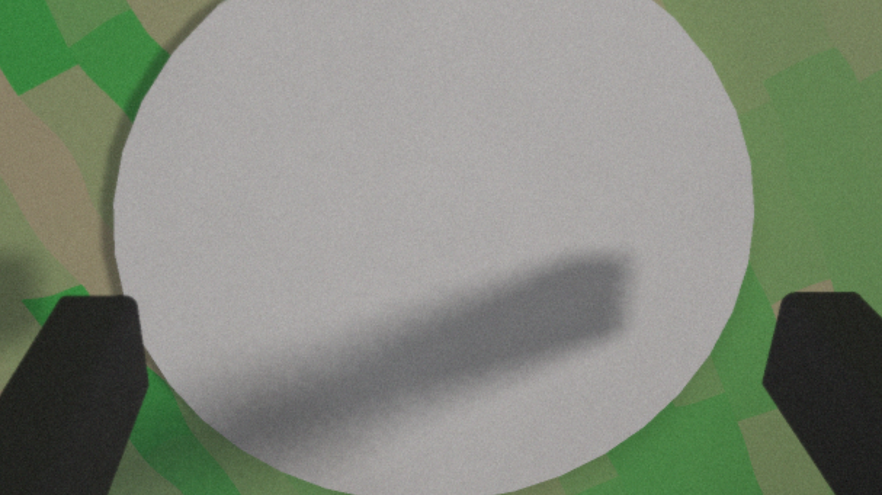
In the wrist camera image, pointing straight at pixel (863,22) requires the gripper to move up.
I need to move sideways to line up with pixel (89,34), and the move is 4.9 cm to the left.
In the tool frame, the coaster at pixel (433,214) is offset from the fingertips by 0.1 cm to the left, 0.5 cm up and 2.5 cm forward.
The left/right gap between the gripper fingers and pixel (863,22) measures 5.7 cm to the right.
